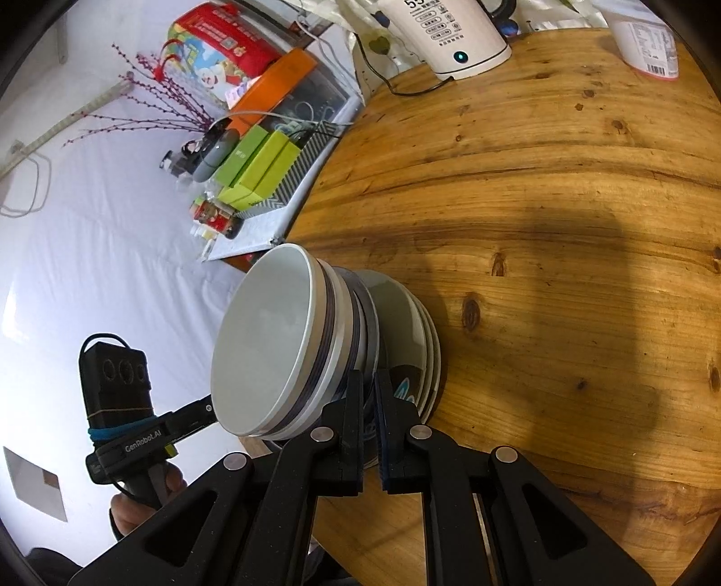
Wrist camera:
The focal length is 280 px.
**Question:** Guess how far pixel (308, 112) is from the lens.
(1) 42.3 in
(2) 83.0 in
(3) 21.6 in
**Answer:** 3

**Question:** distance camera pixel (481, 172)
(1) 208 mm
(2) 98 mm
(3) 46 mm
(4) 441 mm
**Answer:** 1

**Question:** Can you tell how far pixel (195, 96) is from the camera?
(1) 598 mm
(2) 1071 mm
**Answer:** 1

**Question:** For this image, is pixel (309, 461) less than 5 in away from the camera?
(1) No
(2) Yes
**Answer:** 2

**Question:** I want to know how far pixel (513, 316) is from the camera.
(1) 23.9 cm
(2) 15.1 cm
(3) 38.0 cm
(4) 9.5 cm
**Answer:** 2

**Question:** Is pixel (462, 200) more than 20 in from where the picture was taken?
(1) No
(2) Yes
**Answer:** 1

